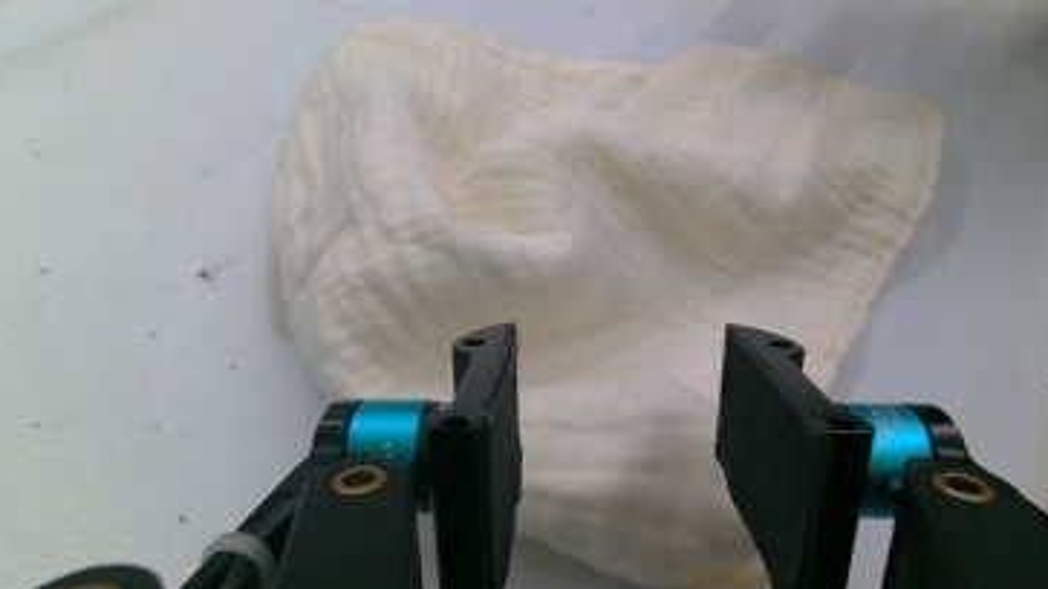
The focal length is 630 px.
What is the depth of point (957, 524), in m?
0.06
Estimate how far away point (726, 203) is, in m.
0.20
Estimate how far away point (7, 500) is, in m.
0.17
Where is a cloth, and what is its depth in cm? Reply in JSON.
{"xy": [625, 206], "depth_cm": 20.1}
